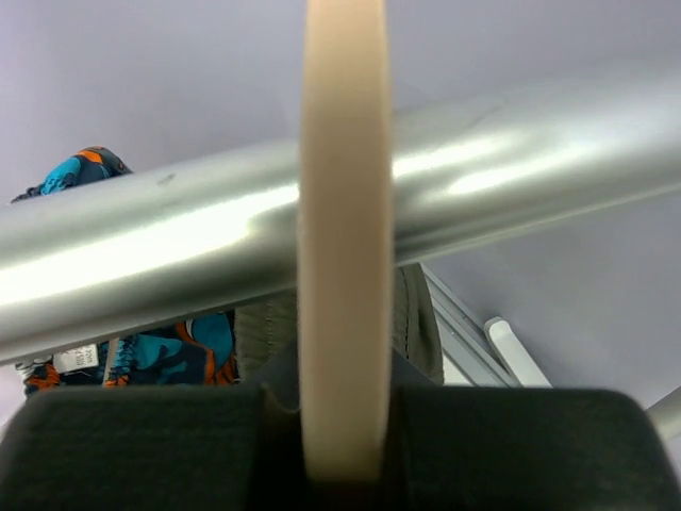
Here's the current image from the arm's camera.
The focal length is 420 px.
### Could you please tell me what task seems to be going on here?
Possibly handling hanging clothes

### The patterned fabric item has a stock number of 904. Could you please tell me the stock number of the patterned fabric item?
The stock number of the patterned fabric item is 904.

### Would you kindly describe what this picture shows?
A close-up view shows a blurry beige strip in front of a shiny metal bar, with patterned and olive fabric items behind it and dark gripper parts at the bottom.

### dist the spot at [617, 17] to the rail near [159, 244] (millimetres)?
291 millimeters

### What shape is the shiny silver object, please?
A long, round tube

